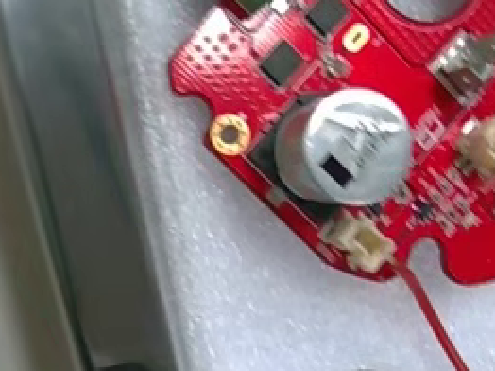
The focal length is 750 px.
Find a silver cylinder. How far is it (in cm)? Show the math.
Pixel: (342, 146)
Edges: (274, 146), (410, 146)
Size in pixels = 410 − 274 = 136 px
Real size ≈ 2.2 cm
Depth = focal length × real size / size in pixels = 750 × 2.2 / 136 = 12.1 cm
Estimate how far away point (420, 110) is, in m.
0.13
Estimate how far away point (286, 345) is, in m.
0.14
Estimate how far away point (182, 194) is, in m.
0.12
